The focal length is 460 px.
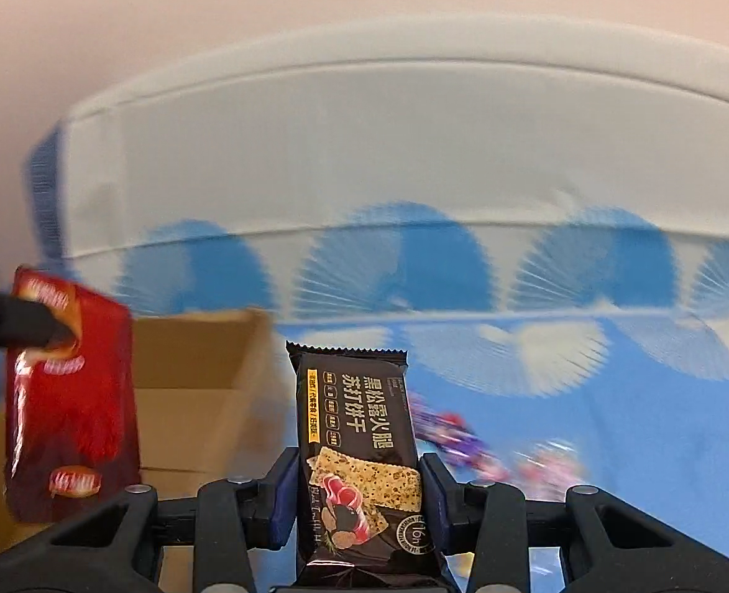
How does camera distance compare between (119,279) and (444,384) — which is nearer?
(444,384)

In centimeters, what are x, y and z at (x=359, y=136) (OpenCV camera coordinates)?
(-0.6, -21.1, 58.8)

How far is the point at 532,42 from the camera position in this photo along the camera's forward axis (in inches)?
20.97

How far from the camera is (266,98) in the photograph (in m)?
0.582

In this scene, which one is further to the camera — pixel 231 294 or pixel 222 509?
pixel 231 294

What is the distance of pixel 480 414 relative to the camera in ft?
1.583

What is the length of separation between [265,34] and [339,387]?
2.358 feet

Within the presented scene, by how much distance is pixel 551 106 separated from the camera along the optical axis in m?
0.549

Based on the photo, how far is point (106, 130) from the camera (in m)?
0.609

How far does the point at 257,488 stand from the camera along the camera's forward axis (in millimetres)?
94

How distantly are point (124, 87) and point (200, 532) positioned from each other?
2.461 feet

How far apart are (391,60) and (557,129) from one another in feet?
0.770

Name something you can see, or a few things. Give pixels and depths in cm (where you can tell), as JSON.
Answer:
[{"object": "red packet", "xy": [75, 407]}, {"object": "open cardboard box", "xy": [205, 383]}, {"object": "black cracker packet", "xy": [358, 451], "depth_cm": 12.4}, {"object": "white mattress", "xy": [429, 140], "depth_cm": 58.2}, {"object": "blue bedsheet", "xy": [677, 444], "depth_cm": 38.8}]

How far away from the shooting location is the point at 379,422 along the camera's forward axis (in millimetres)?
134

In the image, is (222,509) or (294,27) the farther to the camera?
(294,27)

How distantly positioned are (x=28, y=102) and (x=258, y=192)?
643 millimetres

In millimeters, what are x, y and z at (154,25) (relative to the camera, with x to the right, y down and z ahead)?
(-368, -496, 669)

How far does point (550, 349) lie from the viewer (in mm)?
562
